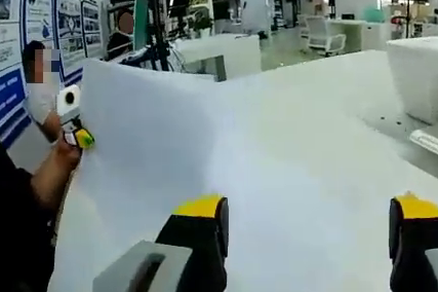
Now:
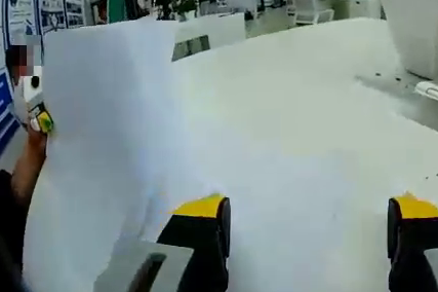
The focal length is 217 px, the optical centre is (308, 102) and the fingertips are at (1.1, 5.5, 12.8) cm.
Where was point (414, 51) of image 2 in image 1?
[414, 98]
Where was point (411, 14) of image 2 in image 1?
[411, 68]
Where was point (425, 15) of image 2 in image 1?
[423, 73]
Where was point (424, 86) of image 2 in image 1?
[417, 135]
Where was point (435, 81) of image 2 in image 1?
[429, 128]
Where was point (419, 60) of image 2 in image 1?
[417, 104]
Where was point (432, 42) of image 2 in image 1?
[428, 93]
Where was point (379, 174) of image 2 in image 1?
[375, 205]
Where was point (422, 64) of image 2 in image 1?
[420, 108]
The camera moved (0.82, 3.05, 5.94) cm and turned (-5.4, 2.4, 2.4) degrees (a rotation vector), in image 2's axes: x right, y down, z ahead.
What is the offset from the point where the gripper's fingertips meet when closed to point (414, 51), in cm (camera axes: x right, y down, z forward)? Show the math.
Match in image 1: (414, 98)
Lens distortion: too large to triangulate
Depth ≈ 28.5 cm
Right of the camera ≈ 15.6 cm
Down from the camera ≈ -7.4 cm
From the fingertips = (right, down, depth) - fingertips = (15.6, -7.4, 28.5) - (1.1, 5.5, 12.8) = (14.5, -12.9, 15.7) cm
Between the fingers? no
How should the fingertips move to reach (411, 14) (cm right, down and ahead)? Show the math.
Match in image 1: (411, 68)
Lens distortion: too large to triangulate
Depth ≈ 24.0 cm
Right of the camera ≈ 13.3 cm
Down from the camera ≈ -11.3 cm
From the fingertips = (right, down, depth) - fingertips = (13.3, -11.3, 24.0) - (1.1, 5.5, 12.8) = (12.2, -16.8, 11.2) cm
Between the fingers? no
